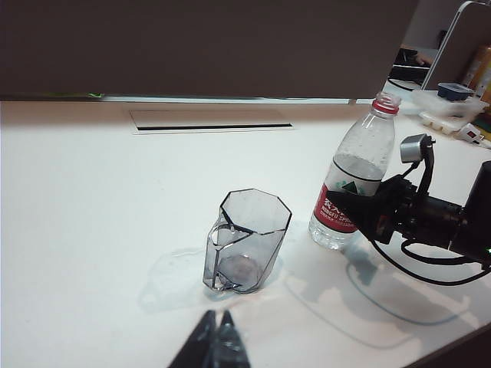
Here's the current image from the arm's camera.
Judging by the image, which way, down or up, should the bottle go to reach the mug?
Down
Which way — right or left — should the gripper move to back off from the bottle?
Left
Does a 50cm forward stroke of the gripper carry the fingertips past the mug?
Yes
Can you tell me whether moving the gripper 22cm forward would bring its fingertips beyond the bottle?
No
